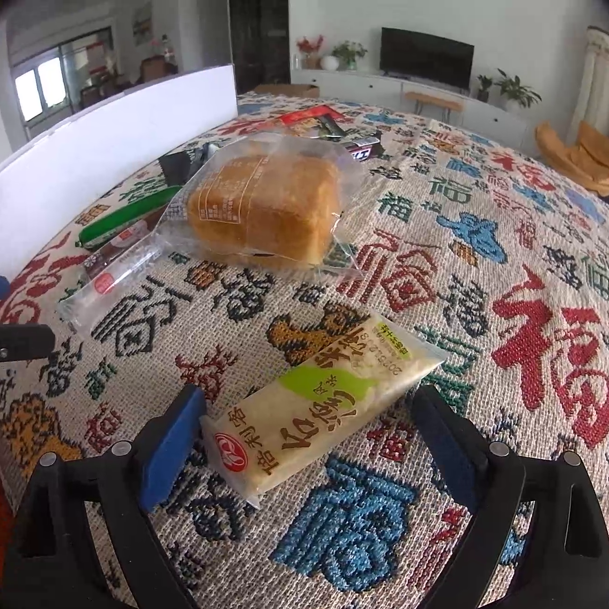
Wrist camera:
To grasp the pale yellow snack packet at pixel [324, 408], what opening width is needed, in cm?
Approximately 3 cm.
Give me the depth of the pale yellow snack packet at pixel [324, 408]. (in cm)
Depth: 10 cm.
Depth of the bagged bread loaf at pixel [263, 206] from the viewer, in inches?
That's 5 in.
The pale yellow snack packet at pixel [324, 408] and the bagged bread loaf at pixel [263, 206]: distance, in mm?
Looks like 91 mm.
